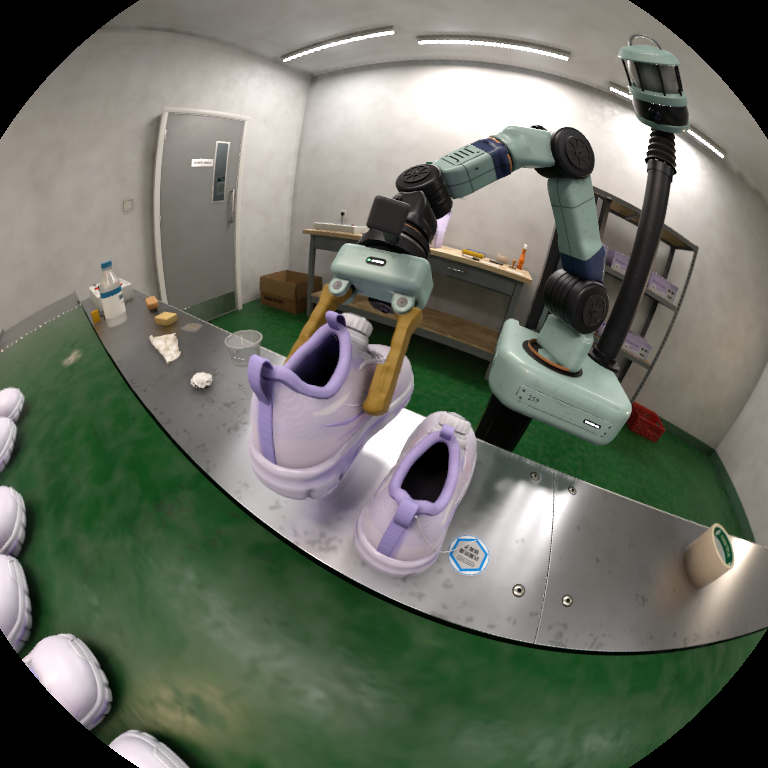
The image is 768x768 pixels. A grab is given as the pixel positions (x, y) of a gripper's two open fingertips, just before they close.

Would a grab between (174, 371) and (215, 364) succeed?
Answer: No

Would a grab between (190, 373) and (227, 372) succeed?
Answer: No

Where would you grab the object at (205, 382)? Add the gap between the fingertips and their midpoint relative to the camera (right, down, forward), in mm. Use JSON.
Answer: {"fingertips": [[186, 390], [218, 379]], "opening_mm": 57, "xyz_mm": [-291, 1, 375]}

